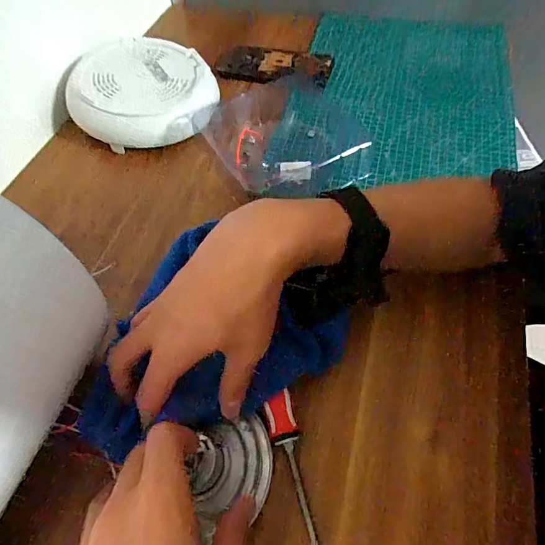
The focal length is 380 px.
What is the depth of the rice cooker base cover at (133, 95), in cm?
53.9
